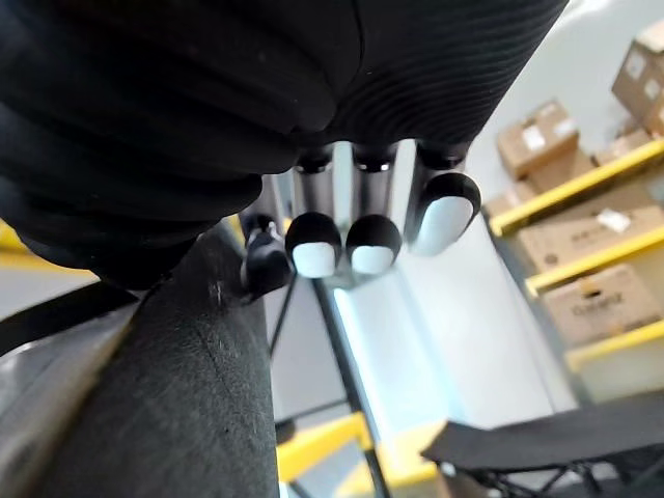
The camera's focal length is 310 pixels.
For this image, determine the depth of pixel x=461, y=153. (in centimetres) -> 9.7 cm
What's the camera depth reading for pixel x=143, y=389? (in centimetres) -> 6.6 cm
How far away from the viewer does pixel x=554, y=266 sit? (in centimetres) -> 128.4 cm
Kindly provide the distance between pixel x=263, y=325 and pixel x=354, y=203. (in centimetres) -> 6.2 cm
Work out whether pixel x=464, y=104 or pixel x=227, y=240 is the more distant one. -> pixel x=227, y=240
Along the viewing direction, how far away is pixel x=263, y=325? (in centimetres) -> 12.5 cm
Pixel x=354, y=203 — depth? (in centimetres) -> 13.1 cm
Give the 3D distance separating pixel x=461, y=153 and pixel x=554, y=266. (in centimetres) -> 149.1 cm
